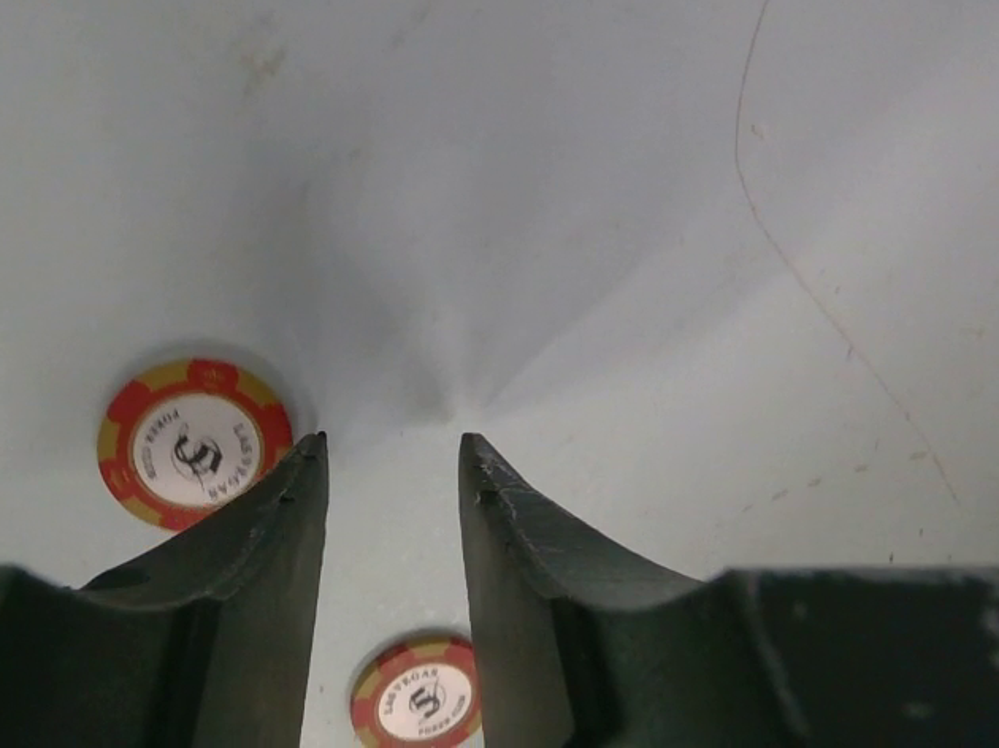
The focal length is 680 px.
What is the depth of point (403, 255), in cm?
14.2
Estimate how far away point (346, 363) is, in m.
0.147
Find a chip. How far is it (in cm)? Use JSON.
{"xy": [194, 431], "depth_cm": 14.4}
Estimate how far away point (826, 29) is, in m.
0.147
